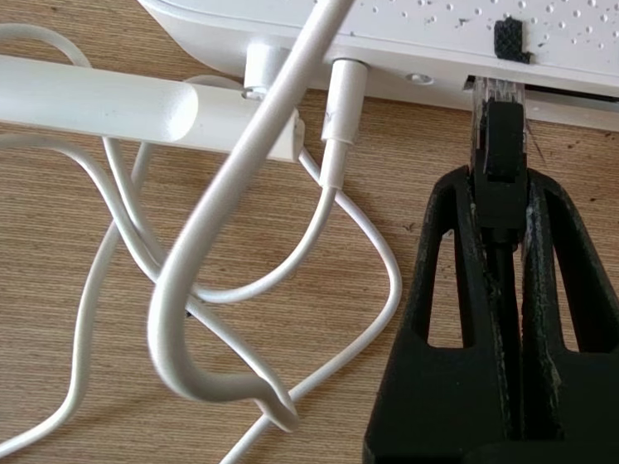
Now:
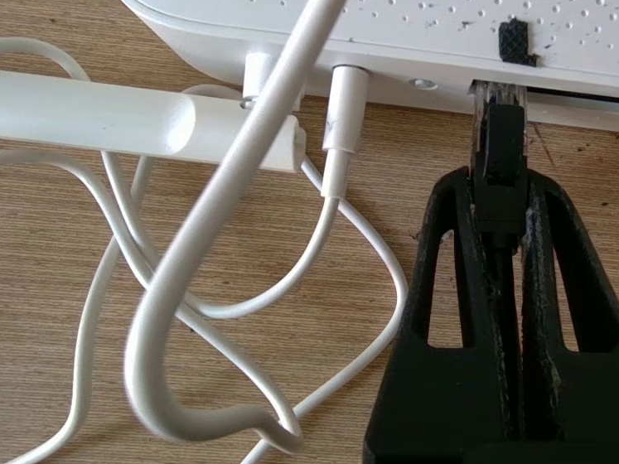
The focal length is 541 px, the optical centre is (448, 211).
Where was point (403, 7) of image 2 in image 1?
[403, 3]
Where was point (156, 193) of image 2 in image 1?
[154, 181]
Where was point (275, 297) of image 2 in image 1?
[271, 284]
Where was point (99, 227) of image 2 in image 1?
[97, 213]
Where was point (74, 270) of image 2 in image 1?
[72, 255]
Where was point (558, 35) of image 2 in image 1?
[551, 34]
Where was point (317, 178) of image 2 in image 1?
[314, 169]
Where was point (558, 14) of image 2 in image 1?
[552, 14]
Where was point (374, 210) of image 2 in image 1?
[370, 201]
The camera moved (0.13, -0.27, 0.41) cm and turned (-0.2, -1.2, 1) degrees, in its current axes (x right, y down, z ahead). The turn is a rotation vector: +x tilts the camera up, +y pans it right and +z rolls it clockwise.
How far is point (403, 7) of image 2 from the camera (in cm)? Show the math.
In image 1: (403, 3)
Lens distortion: small
With the camera's turn undone = (403, 3) rotated by (0.2, 1.2, -1) degrees = (411, 2)
Parallax in x = 411 − 403 = 8 px, too small to triangulate
Estimated depth ≈ 11.6 cm
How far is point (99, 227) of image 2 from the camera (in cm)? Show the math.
In image 1: (97, 213)
Lens distortion: small
With the camera's turn undone = (97, 213) rotated by (0.2, 1.2, -1) degrees = (113, 217)
Parallax in x = 113 − 99 = 14 px
Pixels from centre = 113 − 448 = -335 px
Depth = (focal length × move right − pixels from centre × move ahead) / parallax = (541 × 0.13 − (-335) × 0.41) / 14 = (70.33 − (-137.35)) / 14 = 207.68 / 14 = 14.8 cm
